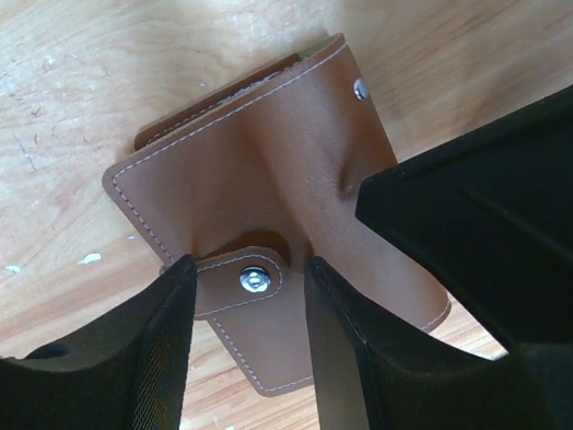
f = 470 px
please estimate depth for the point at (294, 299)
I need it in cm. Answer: 15.8 cm
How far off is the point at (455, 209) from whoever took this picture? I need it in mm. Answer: 108 mm
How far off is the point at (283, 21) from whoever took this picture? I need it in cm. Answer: 13.9 cm
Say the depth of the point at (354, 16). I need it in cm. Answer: 14.2 cm
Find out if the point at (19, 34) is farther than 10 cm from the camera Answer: Yes
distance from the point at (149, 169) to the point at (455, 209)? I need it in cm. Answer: 8.3 cm
